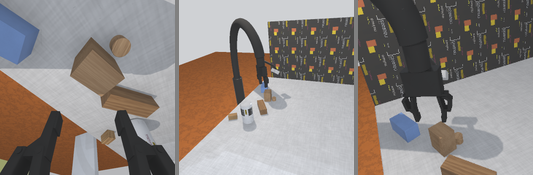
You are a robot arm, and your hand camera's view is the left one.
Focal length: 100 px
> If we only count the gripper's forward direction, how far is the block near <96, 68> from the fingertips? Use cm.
4.8cm.
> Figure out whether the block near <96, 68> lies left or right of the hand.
I'd say right.
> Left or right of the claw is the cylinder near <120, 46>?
Right, as far as I can tell.
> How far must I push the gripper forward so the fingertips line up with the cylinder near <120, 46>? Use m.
Around 0.089m to go.
